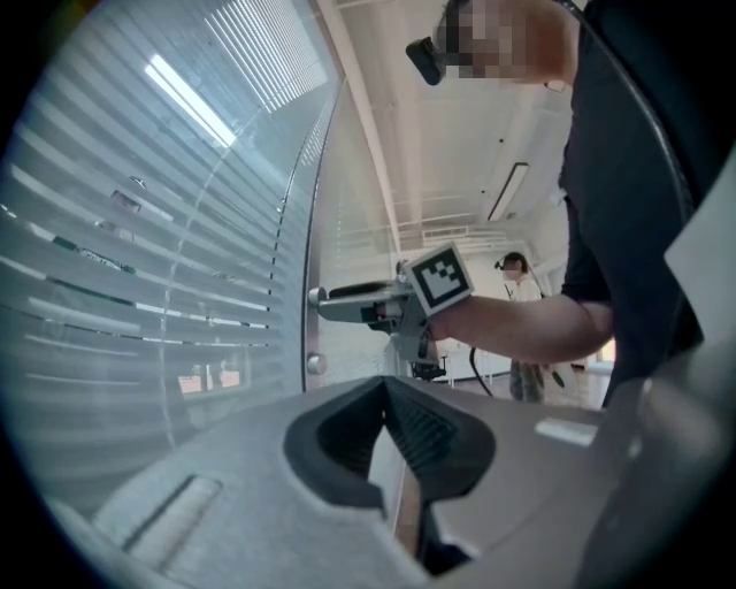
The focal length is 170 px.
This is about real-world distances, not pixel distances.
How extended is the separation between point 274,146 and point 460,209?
3.660 metres

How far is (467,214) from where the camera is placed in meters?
3.108

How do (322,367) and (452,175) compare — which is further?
(452,175)

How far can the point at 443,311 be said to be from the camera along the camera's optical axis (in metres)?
0.203

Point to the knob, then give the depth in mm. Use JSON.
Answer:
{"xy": [315, 297], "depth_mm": 234}

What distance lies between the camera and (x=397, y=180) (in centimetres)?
252.4

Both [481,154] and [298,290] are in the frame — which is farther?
[481,154]

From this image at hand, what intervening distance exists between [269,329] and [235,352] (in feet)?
0.174

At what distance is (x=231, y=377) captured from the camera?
132 millimetres

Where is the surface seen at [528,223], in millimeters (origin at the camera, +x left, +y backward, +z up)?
(-3429, -2907, 1506)

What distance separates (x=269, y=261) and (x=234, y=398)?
0.544 ft

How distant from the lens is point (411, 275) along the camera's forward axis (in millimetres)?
184

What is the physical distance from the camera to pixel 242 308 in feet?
0.528

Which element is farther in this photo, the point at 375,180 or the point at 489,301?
the point at 375,180

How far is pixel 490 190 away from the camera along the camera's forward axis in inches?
96.85

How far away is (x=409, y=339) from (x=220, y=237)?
0.249 m

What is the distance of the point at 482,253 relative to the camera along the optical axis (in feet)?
11.642

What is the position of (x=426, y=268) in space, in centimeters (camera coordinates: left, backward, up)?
(-5.8, -18.2, 2.6)
